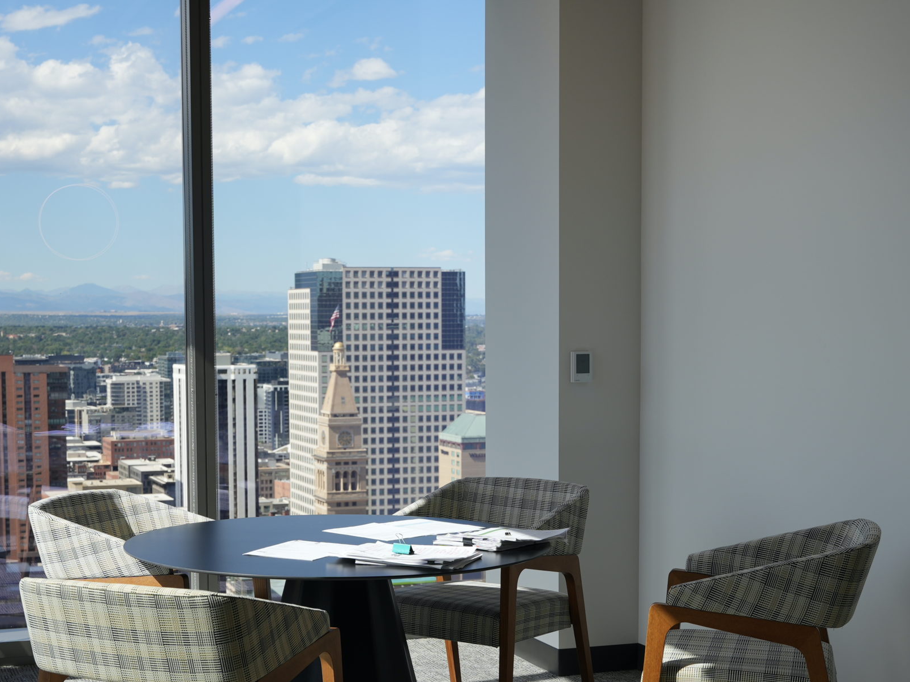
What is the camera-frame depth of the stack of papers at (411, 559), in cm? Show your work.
Opposite edges: (346, 551), (479, 559)
Actual size parallel to the image plane: about 34.1 cm
Apparent size = sqrt((479 - 346)^2 + (559 - 551)^2) = 133 px
Focal length: about 1140 px
Depth = focal length * actual size / apparent size = 1140 * 34.1 / 133 = 292.3 cm
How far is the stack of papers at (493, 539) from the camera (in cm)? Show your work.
Opposite edges: (438, 537), (564, 537)
Actual size parallel to the image plane: about 35.3 cm
Apparent size = 564 - 438 = 126 px
Depth = focal length * actual size / apparent size = 1140 * 35.3 / 126 = 319.4 cm
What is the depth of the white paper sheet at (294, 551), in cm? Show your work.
Opposite edges: (245, 553), (356, 545)
Actual size parallel to the image plane: about 30.1 cm
Apparent size = sqrt((356 - 245)^2 + (553 - 545)^2) = 111 px
Depth = focal length * actual size / apparent size = 1140 * 30.1 / 111 = 309.1 cm
